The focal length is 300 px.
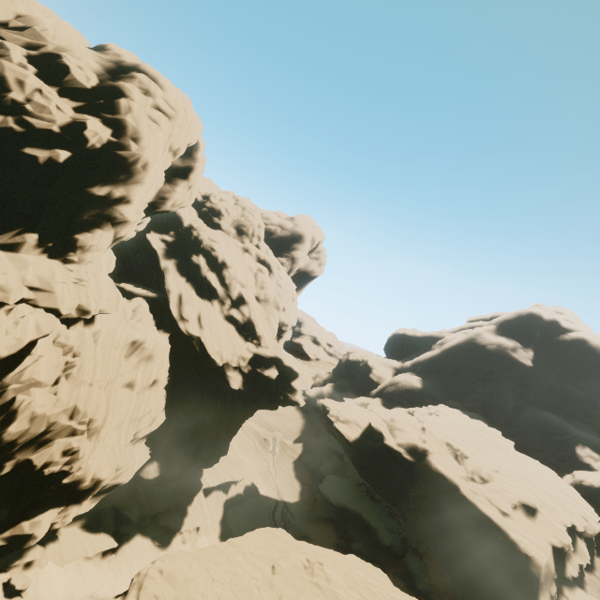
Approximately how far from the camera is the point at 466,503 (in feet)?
117

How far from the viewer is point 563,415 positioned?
205 feet

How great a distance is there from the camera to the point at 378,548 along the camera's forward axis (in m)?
40.7

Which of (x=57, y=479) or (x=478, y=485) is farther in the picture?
(x=478, y=485)

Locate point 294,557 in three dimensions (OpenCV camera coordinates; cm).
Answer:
(-34, 1674, 1952)

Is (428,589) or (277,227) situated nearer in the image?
(428,589)

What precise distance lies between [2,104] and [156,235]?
2694cm

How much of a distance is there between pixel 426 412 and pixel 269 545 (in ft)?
135

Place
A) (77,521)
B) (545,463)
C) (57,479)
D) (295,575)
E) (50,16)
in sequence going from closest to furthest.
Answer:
1. (295,575)
2. (57,479)
3. (77,521)
4. (50,16)
5. (545,463)

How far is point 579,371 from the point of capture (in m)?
67.9

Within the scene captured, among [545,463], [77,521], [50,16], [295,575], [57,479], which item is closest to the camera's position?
[295,575]

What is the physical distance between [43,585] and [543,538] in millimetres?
46798

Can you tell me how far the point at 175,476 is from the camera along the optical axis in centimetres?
3266

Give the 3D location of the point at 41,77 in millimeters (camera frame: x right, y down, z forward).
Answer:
(-15874, -13684, 18438)

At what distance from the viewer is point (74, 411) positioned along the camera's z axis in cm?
1869

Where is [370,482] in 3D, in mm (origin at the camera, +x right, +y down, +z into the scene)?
(10757, 27712, 45594)

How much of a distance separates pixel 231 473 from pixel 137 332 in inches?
1084

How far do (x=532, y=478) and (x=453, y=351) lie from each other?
1480 inches

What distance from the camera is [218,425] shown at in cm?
3788

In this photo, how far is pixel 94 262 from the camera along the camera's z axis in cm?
2253

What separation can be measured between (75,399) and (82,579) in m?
17.4

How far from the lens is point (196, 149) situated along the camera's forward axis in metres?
31.8

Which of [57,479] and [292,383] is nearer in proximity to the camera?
[57,479]
